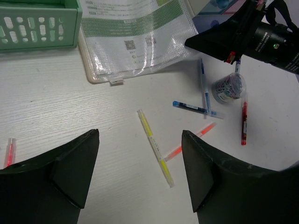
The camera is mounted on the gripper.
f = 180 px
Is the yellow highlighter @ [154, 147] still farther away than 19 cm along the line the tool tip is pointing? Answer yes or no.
No.

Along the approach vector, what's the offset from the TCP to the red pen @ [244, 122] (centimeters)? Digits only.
18.9

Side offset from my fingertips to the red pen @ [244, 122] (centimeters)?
right: 24.9

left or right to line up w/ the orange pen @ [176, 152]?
right

